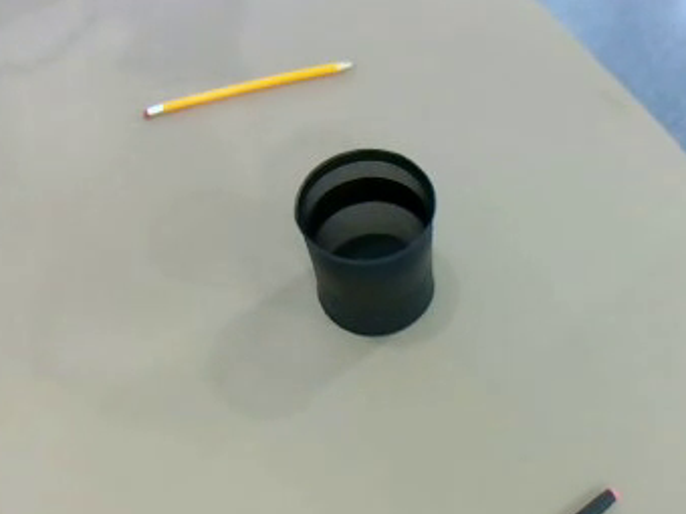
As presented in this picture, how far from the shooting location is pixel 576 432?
17.38 inches

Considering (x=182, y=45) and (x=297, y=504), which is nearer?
(x=297, y=504)

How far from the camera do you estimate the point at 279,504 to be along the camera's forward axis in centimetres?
43.9

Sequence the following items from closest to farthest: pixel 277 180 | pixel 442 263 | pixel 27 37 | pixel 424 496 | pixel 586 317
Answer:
pixel 424 496, pixel 586 317, pixel 442 263, pixel 277 180, pixel 27 37

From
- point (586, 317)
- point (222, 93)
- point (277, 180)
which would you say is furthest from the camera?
point (222, 93)

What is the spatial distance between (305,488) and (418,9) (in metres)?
0.45

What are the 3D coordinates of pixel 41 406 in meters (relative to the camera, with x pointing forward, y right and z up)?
(0.493, -0.221, -0.100)

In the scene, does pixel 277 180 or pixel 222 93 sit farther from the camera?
pixel 222 93

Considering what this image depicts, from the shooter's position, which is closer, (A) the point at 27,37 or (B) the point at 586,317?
(B) the point at 586,317

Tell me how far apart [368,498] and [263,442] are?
7.8cm

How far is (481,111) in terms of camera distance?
23.12 inches

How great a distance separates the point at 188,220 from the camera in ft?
1.84

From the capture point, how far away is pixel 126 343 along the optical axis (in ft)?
1.68

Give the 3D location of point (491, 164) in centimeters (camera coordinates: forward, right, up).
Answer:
(55.9, 11.3, 7.4)

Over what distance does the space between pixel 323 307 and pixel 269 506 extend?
0.467ft

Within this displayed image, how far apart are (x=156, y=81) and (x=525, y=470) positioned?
1.521 feet

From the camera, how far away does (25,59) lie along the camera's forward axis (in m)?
0.69

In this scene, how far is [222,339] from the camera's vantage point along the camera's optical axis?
1.653ft

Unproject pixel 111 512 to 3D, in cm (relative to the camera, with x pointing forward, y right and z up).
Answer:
(44.7, -15.7, -16.2)

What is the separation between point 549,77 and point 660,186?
0.14 metres

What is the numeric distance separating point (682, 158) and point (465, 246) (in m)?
0.20

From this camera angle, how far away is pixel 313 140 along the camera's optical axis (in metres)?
0.59

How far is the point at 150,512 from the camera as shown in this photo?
445mm
